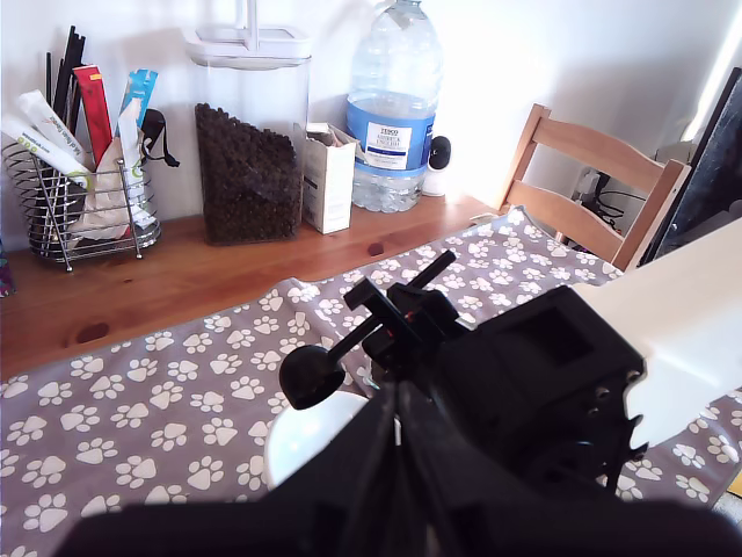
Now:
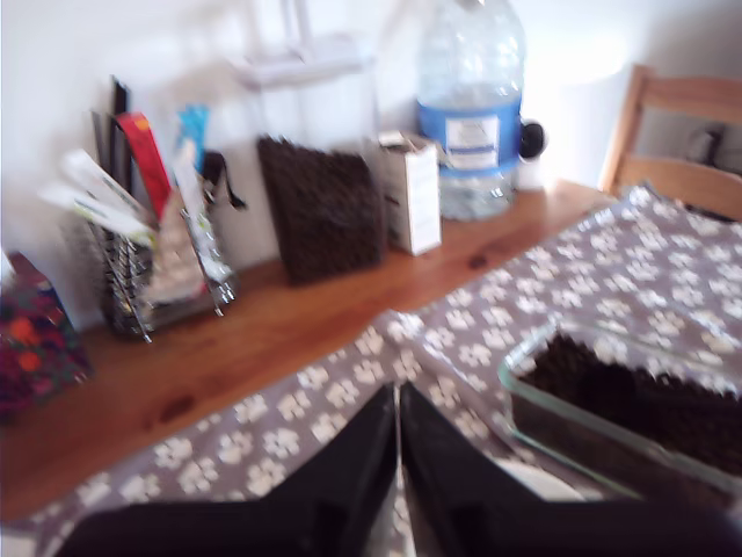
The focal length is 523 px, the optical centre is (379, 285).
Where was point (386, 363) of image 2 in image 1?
[282, 320]
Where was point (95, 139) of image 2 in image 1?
[46, 78]
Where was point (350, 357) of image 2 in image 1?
[253, 311]
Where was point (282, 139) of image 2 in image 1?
[220, 111]
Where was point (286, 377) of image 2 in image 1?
[194, 320]
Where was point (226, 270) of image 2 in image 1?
[151, 219]
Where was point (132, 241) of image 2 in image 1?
[69, 179]
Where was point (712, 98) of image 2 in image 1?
[587, 147]
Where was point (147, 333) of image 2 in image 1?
[70, 263]
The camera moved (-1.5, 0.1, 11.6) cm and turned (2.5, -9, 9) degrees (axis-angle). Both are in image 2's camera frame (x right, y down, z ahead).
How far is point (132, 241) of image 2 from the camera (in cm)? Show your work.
Match in image 1: (69, 179)
Lens distortion: small
Without the rotation = (69, 179) rotated by (-2.5, 9, -9) degrees = (163, 249)
Shift in x = 163 - 132 = 31 px
Pixels from centre = 163 - 379 = -216 px
Depth = (focal length * move right - pixels from centre * move ahead) / shift = (523 * (-1.5) - (-216) * 11.6) / 31 = (-784.5 - (-2505.6)) / 31 = 1721.1 / 31 = 55.5 cm
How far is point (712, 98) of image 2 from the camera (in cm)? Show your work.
Match in image 1: (587, 147)
Lens distortion: small
Without the rotation = (587, 147) rotated by (-2.5, 9, -9) degrees = (661, 122)
Shift in x = 661 - 712 = -51 px
Pixels from centre = 661 - 379 = 282 px
Depth = (focal length * move right - pixels from centre * move ahead) / shift = (523 * (-1.5) - 282 * 11.6) / (-51) = (-784.5 - 3271.2) / (-51) = -4055.7 / (-51) = 79.5 cm
